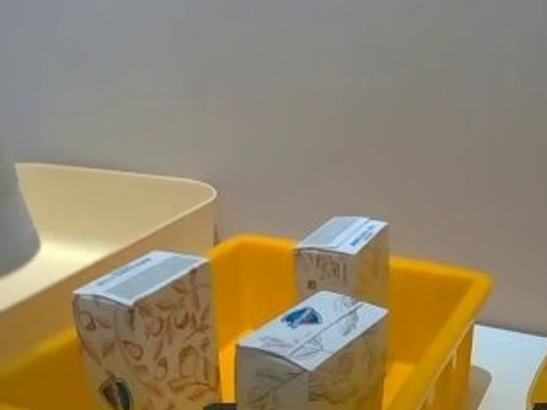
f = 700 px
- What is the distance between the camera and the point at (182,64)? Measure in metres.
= 0.579
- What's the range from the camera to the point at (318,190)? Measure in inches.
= 21.6
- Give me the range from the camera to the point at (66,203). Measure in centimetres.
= 64.9
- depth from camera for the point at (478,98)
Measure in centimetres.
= 47.3
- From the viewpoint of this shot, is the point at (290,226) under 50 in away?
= yep
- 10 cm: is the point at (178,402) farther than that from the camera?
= yep
